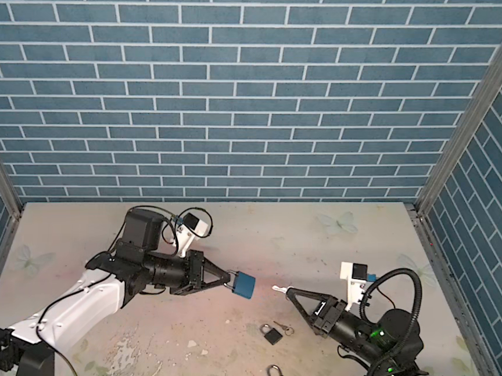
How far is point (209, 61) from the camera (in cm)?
93.8
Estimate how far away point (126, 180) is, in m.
1.205
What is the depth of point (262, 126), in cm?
106.0
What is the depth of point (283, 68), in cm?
95.0
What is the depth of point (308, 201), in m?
1.270
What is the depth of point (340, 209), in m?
1.246
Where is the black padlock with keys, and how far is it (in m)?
(273, 335), 0.976 m
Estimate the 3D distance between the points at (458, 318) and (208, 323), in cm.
60.9
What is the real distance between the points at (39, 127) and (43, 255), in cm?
32.8
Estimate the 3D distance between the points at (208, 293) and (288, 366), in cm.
25.6
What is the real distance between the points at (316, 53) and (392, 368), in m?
0.660
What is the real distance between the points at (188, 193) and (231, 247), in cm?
22.0
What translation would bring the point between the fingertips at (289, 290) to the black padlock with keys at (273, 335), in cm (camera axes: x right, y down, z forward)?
0.0, 12.1, 17.8
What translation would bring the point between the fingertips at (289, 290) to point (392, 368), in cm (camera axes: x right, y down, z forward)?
14.2, 11.2, -11.7
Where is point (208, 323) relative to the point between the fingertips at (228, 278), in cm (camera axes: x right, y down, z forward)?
-3.7, 12.0, 18.6
